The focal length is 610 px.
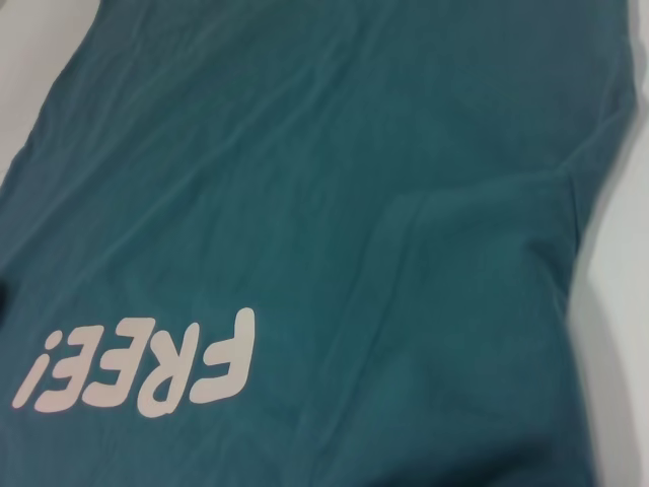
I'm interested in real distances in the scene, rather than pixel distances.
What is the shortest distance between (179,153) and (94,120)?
0.496ft

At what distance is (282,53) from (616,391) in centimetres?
32.9

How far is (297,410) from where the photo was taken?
0.264 m

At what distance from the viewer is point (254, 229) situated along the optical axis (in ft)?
1.148

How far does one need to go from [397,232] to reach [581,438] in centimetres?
12.4

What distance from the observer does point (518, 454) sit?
0.196 metres

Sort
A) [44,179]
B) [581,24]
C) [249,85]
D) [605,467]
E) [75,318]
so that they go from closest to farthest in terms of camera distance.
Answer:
[605,467] → [581,24] → [75,318] → [249,85] → [44,179]

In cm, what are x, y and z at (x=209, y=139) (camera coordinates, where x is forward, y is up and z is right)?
(42.9, 7.5, -8.4)

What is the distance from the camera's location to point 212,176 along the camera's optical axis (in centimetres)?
40.2

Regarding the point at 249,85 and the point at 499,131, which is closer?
the point at 499,131

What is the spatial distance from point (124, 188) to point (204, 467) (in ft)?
0.802

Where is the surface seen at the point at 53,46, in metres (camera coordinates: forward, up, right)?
(0.728, 0.236, -0.325)

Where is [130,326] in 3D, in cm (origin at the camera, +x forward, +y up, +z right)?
(35.6, -4.6, -11.5)

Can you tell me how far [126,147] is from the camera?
1.592ft

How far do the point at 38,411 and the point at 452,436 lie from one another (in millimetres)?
259

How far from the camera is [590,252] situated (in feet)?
0.805

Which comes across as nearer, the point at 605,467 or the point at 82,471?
the point at 605,467

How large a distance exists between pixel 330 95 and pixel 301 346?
176mm

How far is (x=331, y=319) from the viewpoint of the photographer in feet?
0.930

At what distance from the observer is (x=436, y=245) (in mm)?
270

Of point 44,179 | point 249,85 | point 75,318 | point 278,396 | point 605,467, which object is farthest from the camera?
point 44,179

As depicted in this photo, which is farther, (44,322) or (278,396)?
(44,322)

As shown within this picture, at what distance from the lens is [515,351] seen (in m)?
0.215
